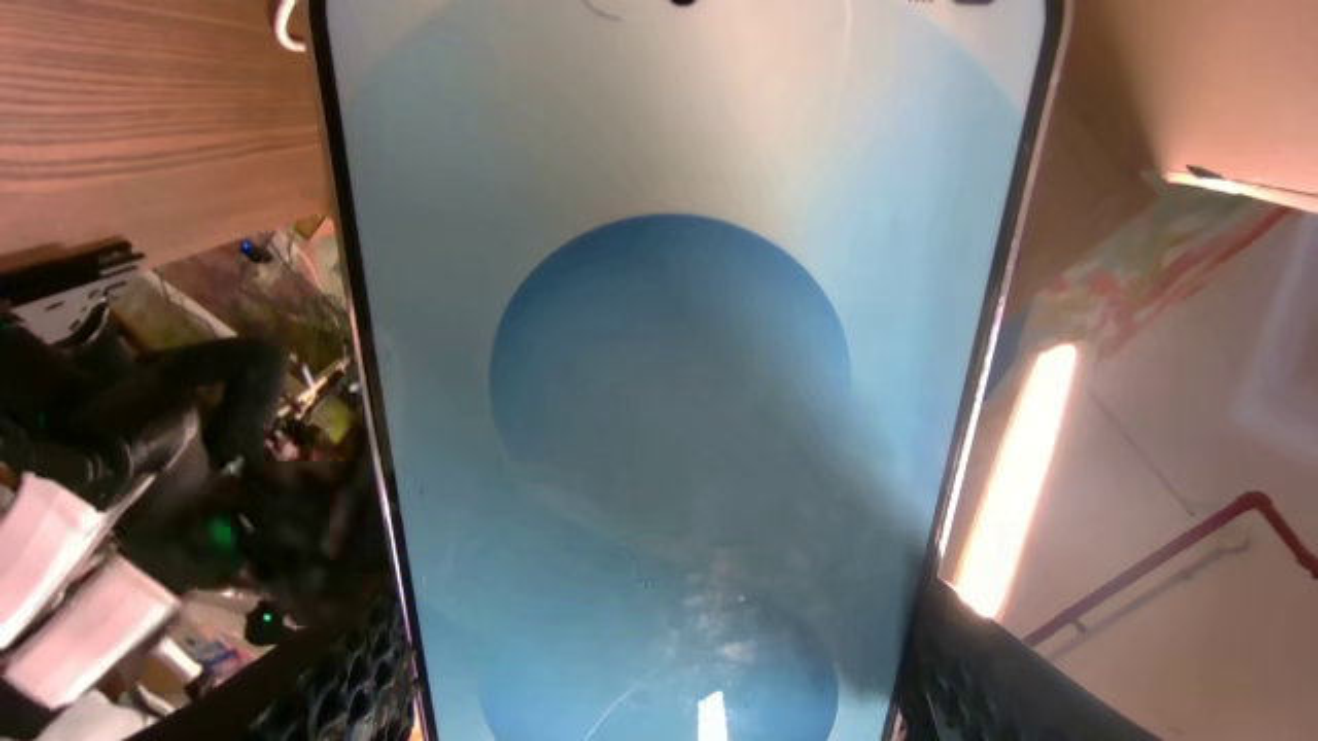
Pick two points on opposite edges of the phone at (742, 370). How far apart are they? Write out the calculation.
Physical size ≈ 6.9 cm
Opposite edges: (363, 370), (983, 370)
Apparent size = 983 - 363 = 620 px
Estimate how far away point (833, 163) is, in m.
0.065
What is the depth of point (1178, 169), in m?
0.760
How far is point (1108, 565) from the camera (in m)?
2.277
